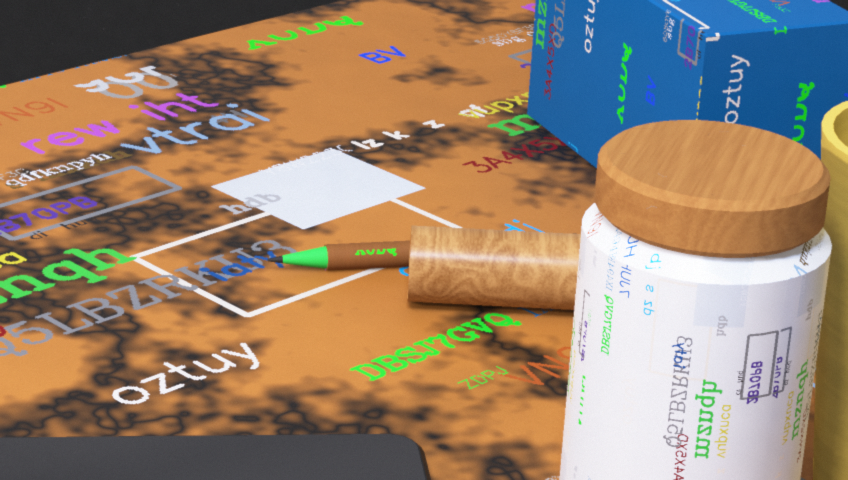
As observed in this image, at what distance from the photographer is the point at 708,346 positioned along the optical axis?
565 mm

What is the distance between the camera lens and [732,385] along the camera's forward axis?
22.45 inches

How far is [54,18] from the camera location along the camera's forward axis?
3.28m

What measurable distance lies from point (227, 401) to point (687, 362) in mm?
170

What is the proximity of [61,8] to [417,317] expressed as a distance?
8.699ft

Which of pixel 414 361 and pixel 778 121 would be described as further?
pixel 778 121

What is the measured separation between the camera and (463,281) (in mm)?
739

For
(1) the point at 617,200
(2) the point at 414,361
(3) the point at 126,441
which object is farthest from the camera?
(2) the point at 414,361

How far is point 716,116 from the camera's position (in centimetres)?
79.9

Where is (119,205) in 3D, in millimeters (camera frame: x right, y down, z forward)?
(-106, -12, 815)

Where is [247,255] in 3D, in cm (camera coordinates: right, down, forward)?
(-5.9, 0.5, 78.2)

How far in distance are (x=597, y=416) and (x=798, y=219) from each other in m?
0.07

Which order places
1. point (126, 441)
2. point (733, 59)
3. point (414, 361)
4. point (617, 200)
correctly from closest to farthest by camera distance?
point (617, 200) → point (126, 441) → point (414, 361) → point (733, 59)

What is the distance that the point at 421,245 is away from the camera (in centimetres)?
74.0

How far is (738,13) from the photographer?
80.8 cm

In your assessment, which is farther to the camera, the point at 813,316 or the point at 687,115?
the point at 687,115

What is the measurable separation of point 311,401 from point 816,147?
0.23 m

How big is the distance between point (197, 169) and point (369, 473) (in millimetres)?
242

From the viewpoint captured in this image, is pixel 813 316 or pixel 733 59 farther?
pixel 733 59

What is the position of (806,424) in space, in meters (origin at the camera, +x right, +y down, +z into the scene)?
(0.098, 0.047, 0.597)

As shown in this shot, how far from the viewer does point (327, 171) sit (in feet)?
2.80

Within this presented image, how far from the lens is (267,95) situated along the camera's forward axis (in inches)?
36.38
